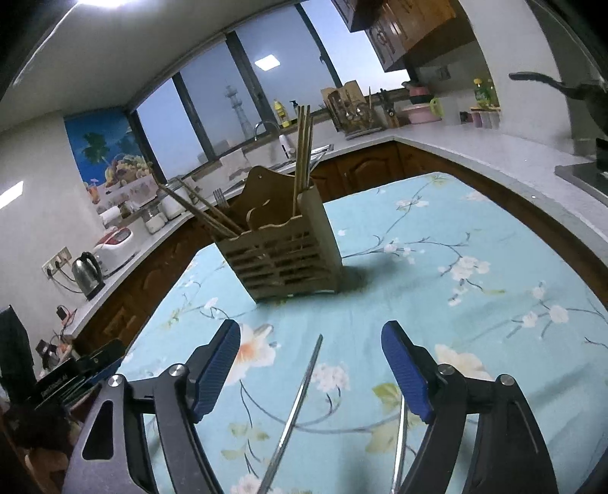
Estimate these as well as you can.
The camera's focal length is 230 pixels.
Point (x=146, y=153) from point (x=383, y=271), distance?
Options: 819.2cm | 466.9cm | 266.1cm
266.1cm
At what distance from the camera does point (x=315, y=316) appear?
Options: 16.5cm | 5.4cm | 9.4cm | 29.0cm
29.0cm
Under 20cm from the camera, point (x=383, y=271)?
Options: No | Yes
No
